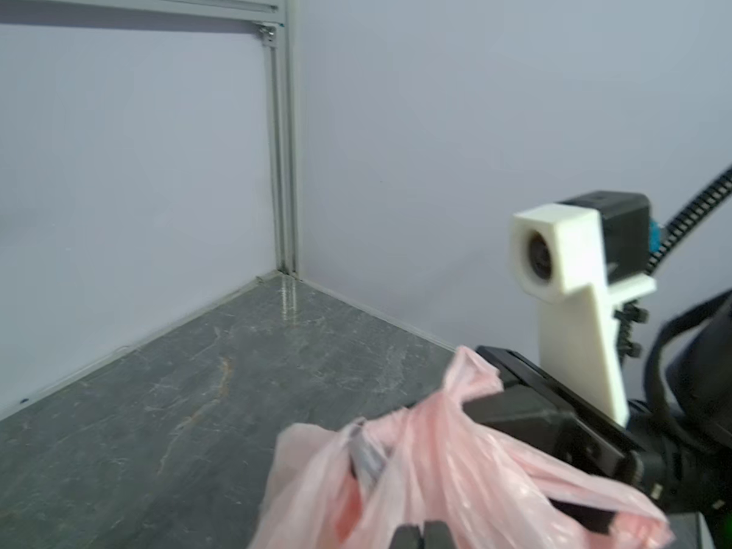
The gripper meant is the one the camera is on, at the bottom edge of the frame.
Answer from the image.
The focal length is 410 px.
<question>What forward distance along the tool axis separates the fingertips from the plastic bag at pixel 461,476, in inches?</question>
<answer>1.4 in.</answer>
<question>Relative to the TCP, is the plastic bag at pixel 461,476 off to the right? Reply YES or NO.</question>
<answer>YES.</answer>
